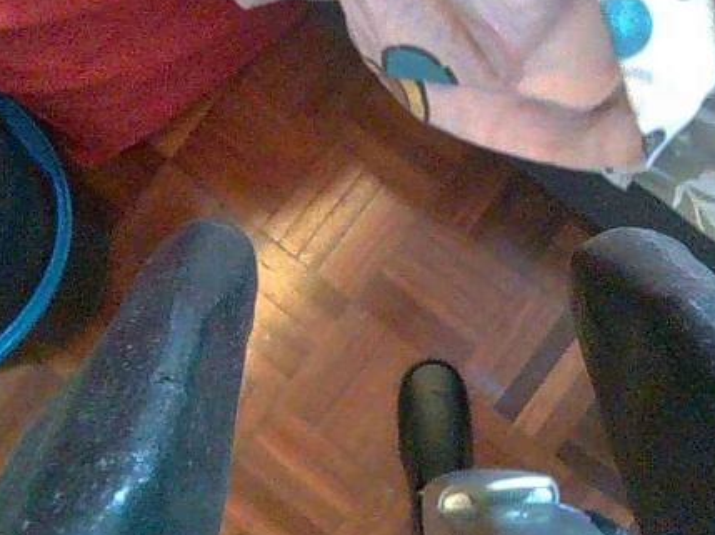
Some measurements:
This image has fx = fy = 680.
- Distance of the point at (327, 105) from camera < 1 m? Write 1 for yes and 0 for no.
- 1
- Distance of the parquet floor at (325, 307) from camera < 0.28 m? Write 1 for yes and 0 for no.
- 0
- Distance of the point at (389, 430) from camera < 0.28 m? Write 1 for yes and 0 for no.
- 0
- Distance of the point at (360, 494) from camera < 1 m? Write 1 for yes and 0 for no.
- 1
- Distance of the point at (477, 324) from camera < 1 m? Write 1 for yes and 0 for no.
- 1
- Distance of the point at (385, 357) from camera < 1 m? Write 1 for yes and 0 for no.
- 1
